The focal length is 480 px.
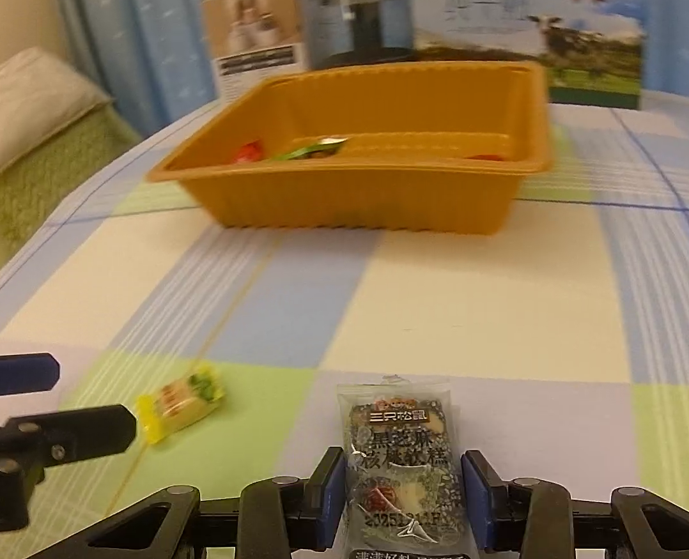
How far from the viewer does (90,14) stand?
3.946ft

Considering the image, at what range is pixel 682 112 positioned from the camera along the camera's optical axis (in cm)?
47.5

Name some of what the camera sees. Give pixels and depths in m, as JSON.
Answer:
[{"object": "dark sesame-cake packet", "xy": [401, 473], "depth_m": 0.127}, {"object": "worktop", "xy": [532, 326], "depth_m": 0.226}]

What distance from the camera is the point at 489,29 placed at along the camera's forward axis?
1.615 feet

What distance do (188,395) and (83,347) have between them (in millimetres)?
124

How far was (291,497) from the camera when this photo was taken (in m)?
0.092

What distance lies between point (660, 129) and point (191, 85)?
118.4 centimetres

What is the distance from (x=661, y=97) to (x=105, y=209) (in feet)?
2.358

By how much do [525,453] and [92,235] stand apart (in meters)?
0.428

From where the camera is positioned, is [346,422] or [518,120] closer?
[346,422]

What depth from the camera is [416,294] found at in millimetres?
263

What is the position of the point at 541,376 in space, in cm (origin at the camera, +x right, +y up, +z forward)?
(8.9, -4.3, 19.9)

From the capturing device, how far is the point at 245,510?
0.263 ft

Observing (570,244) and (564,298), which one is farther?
(570,244)

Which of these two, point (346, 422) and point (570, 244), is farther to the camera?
point (570, 244)

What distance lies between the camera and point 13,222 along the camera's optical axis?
103.9cm

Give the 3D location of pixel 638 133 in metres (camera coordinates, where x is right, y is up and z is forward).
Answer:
(0.300, 0.166, 0.419)

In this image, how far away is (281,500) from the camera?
89 mm
